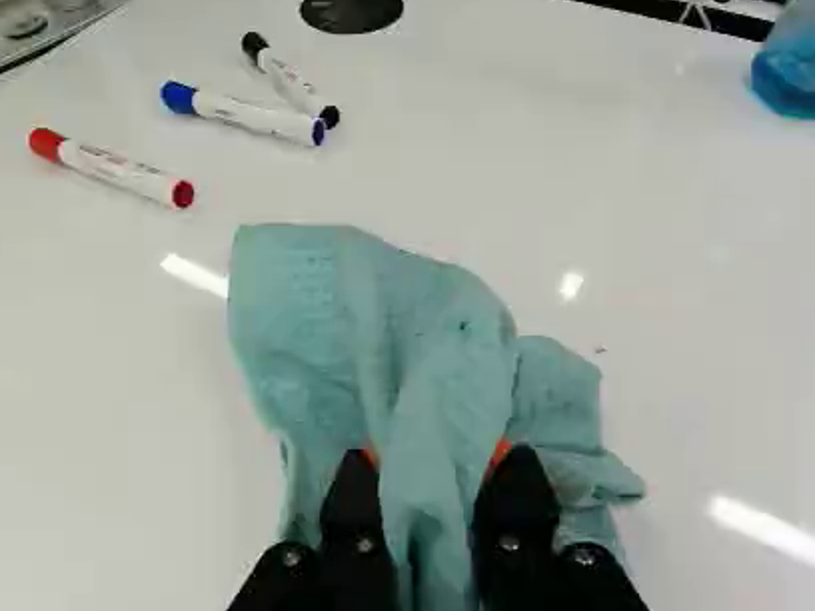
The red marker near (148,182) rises 1.6 centimetres from the table.
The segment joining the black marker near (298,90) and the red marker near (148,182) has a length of 12.2 centimetres.
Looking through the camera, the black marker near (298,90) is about 33.0 centimetres away.
